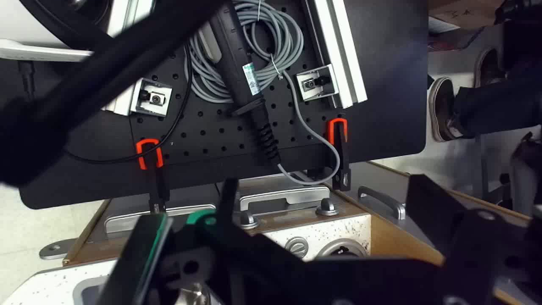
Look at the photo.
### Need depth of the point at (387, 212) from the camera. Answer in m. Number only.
0.678

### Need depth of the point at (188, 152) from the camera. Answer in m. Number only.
0.423

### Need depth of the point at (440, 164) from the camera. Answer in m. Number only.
1.456

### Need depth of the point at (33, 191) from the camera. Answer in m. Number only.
0.386

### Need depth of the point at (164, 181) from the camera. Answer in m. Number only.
0.408

